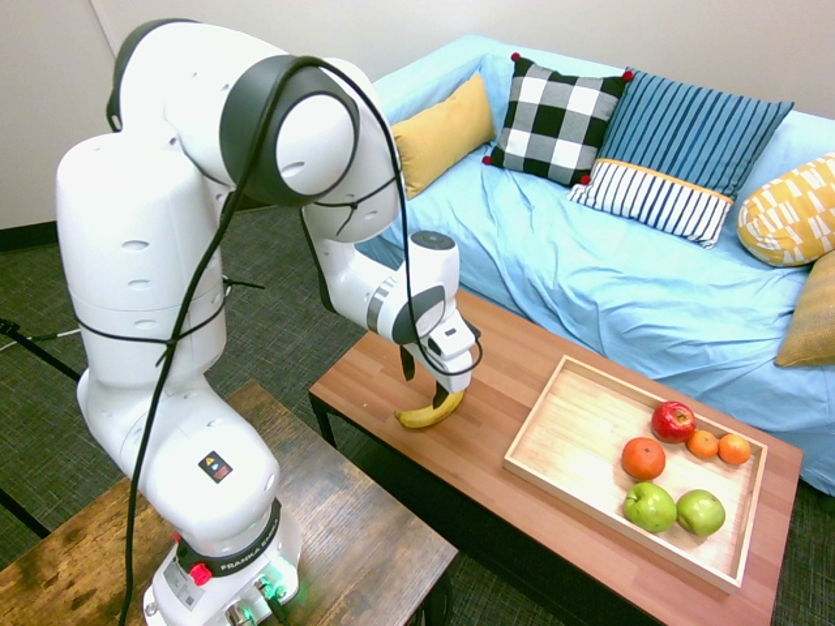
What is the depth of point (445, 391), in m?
0.957
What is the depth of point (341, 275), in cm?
76.9
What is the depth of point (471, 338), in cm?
86.0
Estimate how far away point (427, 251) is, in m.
0.770
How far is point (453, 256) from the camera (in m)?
0.789
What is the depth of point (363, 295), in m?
0.765
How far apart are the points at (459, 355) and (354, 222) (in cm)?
37.0
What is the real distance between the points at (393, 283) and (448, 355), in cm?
15.9
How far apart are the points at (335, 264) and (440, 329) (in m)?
0.214
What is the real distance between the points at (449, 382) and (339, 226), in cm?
40.4
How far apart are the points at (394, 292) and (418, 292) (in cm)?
3.4
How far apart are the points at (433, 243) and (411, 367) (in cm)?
31.7
